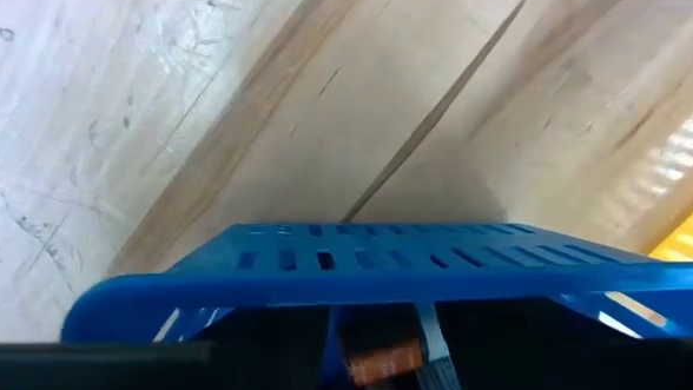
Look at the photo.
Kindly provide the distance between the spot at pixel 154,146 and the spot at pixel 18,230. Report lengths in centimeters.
4.1 centimeters
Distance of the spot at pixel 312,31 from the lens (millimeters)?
96 millimeters
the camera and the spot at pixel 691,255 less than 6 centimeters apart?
no
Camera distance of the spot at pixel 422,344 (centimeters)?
10.5 centimeters
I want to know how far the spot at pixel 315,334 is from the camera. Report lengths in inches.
3.2 inches
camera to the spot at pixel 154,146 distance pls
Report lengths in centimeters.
9.8 centimeters
